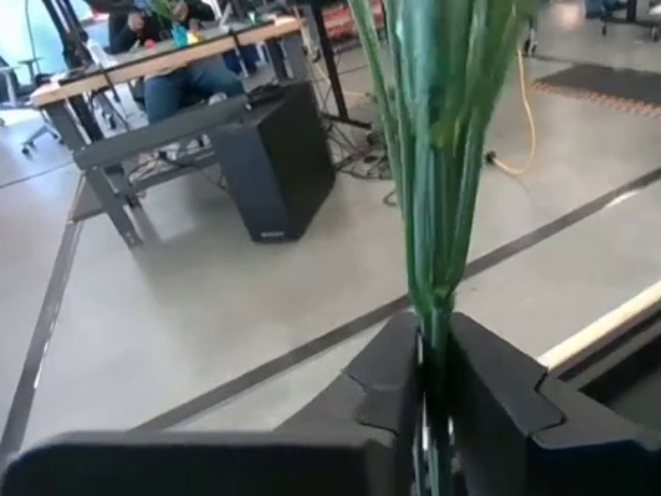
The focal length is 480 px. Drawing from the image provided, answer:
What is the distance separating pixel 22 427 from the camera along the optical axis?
1664mm

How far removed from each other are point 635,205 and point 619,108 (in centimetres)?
103.8

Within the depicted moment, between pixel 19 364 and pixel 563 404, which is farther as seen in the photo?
pixel 19 364

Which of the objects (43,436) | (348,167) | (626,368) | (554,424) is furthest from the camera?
(348,167)

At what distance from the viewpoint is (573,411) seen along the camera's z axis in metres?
0.06

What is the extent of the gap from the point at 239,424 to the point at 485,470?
1452mm

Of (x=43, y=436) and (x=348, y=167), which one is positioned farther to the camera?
(x=348, y=167)

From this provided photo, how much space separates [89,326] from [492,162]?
197.2 cm

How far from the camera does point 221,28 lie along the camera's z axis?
7.901 ft

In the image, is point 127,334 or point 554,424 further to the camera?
point 127,334

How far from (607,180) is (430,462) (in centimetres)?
221.3

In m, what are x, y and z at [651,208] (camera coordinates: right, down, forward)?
(1.236, -0.154, 1.695)

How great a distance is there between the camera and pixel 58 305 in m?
2.27

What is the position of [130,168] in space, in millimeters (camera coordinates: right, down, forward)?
(-1085, -436, 2759)

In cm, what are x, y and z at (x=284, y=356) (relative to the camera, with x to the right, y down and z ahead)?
(-14.4, 35.7, 159.2)

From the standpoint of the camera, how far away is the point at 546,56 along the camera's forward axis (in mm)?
3525

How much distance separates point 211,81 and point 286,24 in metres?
0.97

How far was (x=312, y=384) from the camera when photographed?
1.46 meters

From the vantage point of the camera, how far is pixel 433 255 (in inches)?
3.54

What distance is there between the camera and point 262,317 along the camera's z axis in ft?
5.93

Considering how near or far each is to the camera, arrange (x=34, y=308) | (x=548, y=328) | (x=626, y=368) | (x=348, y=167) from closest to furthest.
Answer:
(x=626, y=368) → (x=548, y=328) → (x=34, y=308) → (x=348, y=167)

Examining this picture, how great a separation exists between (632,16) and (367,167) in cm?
257.8

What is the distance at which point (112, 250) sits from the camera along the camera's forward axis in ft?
8.53
